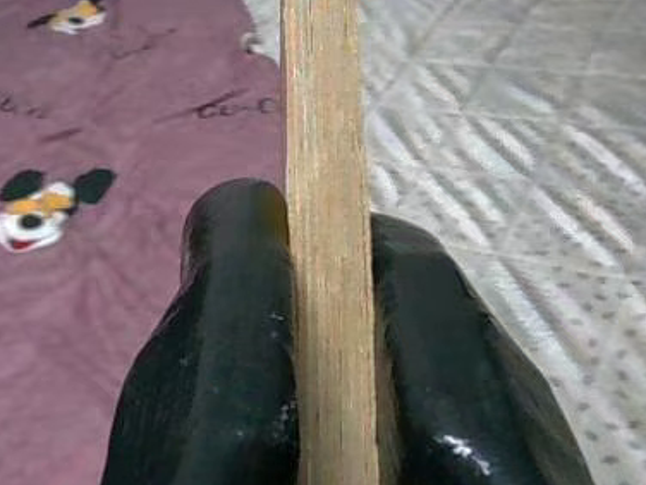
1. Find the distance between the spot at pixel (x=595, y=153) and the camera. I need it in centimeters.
about 65.2 cm
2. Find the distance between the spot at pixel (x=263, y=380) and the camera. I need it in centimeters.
about 6.2 cm
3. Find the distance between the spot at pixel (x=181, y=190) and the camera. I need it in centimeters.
about 65.9 cm
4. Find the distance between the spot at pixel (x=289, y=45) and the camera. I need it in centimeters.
about 9.6 cm
